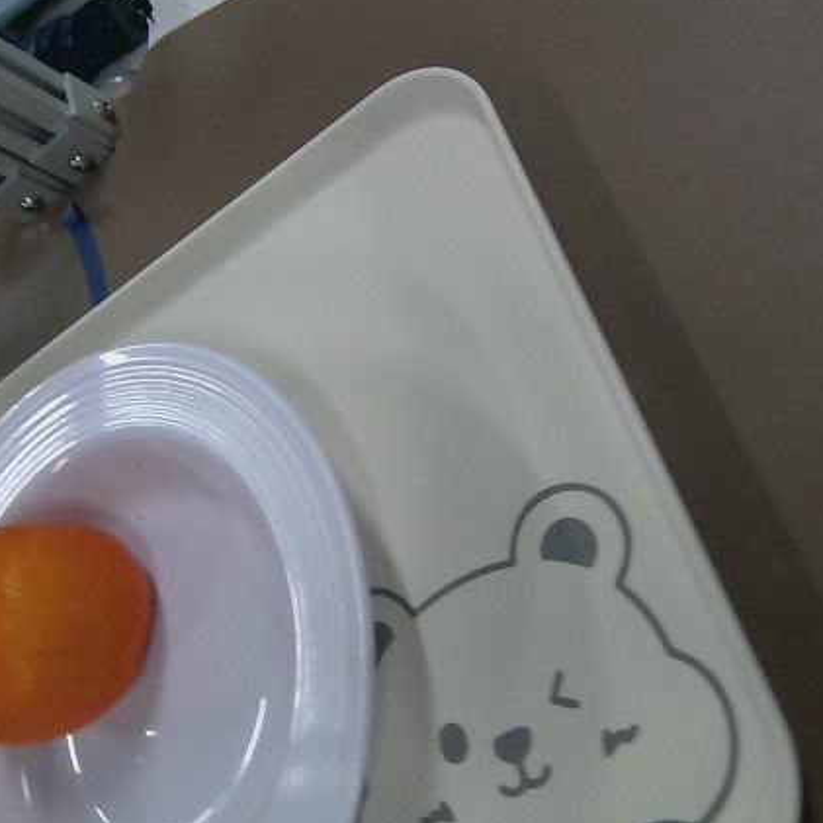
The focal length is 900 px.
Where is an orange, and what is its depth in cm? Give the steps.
Position in the image: (32, 626)
Edge pixels: (29, 522), (29, 741)
Span in pixels = 741 - 522 = 219 px
Real span: about 6.9 cm
Distance from the camera = focal length * real span / span in pixels = 900 * 6.9 / 219 = 28.4 cm
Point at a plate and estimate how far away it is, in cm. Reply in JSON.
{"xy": [163, 442], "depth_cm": 33.8}
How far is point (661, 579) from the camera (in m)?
0.23
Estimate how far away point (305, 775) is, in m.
0.27
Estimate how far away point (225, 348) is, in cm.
33.6
